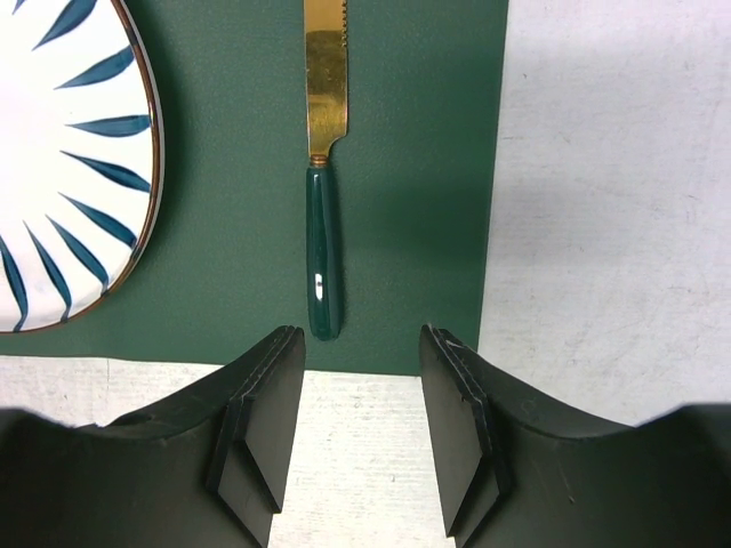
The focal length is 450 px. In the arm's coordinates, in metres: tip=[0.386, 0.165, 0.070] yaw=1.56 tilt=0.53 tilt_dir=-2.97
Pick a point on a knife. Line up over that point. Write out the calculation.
Knife: pixel (326, 23)
Where the gripper would land: (370, 268)
Error right in the image ≈ -0.018 m
Error up in the image ≈ 0.101 m
Image right, in the arm's axes = (cos(yaw), sin(yaw)) = (cos(1.56), sin(1.56)) = (0.011, 1.000)
Image up, in the arm's axes = (-sin(yaw), cos(yaw)) = (-1.000, 0.011)
Move = error right × image right + error up × image up = -0.018 × (0.011, 1.000) + 0.101 × (-1.000, 0.011) = (-0.101, -0.017) m
Goal = tip + move = (0.386, 0.165) + (-0.101, -0.017) = (0.285, 0.148) m
Length of the move = √((-0.101)² + (-0.017)²) = 0.102 m
Lined up before the move (within 0.02 m)? 0.102 ≥ 0.02, so no
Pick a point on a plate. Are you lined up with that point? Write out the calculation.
Plate: pixel (80, 105)
Where the gripper would land: (370, 268)
Error right in the image ≈ -0.127 m
Error up in the image ≈ 0.071 m
Image right, in the arm's axes = (cos(yaw), sin(yaw)) = (cos(1.56), sin(1.56)) = (0.011, 1.000)
Image up, in the arm's axes = (-sin(yaw), cos(yaw)) = (-1.000, 0.011)
Move = error right × image right + error up × image up = -0.127 × (0.011, 1.000) + 0.071 × (-1.000, 0.011) = (-0.072, -0.126) m
Goal = tip + move = (0.386, 0.165) + (-0.072, -0.126) = (0.314, 0.039) m
Length of the move = √((-0.072)² + (-0.126)²) = 0.145 m
Lined up (within 0.02 m)? 0.145 ≥ 0.02, so no
